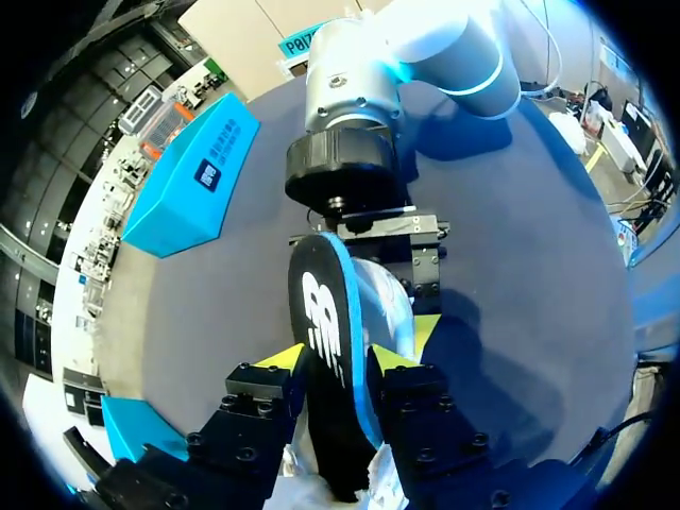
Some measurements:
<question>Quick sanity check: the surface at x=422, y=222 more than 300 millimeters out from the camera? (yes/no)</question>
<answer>no</answer>
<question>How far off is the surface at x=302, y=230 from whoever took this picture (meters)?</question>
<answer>around 0.301 meters</answer>
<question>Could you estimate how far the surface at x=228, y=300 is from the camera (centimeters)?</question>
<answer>around 31.1 centimeters</answer>
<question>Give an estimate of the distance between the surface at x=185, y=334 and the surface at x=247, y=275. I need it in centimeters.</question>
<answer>around 18.9 centimeters</answer>
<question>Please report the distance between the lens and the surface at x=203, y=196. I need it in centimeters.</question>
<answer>around 34.7 centimeters</answer>
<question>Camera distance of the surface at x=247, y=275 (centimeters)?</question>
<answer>around 31.2 centimeters</answer>
